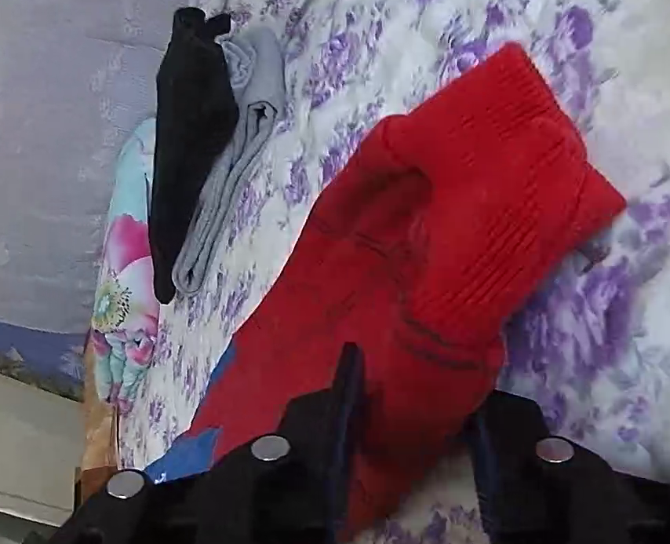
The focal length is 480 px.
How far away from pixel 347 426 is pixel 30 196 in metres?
1.122

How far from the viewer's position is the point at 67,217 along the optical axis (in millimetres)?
1014

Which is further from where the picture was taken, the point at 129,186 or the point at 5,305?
the point at 5,305

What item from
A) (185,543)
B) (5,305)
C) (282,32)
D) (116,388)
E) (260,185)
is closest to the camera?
(185,543)

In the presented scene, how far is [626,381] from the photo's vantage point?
77 mm

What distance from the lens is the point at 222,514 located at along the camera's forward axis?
65mm

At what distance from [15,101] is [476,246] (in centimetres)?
99.3

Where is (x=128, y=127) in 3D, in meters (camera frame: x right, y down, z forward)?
(-0.410, -0.267, 0.845)

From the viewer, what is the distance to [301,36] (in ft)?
1.288

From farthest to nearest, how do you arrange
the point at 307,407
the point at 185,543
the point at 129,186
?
1. the point at 129,186
2. the point at 307,407
3. the point at 185,543

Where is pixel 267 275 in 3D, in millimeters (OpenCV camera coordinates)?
(-42, 2, 297)

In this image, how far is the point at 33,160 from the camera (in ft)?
2.847

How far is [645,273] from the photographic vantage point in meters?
0.078

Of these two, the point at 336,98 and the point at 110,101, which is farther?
the point at 110,101

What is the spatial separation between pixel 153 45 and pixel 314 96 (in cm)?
57.9

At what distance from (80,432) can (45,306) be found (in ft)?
2.727

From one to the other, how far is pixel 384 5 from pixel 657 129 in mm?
205

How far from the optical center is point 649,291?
0.251 feet

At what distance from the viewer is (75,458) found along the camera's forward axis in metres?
1.722

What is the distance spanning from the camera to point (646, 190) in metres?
0.082

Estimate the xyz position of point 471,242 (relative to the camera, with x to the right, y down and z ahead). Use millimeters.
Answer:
(26, -6, 89)

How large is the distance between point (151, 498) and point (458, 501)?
0.260 ft

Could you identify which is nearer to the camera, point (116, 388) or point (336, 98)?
point (336, 98)
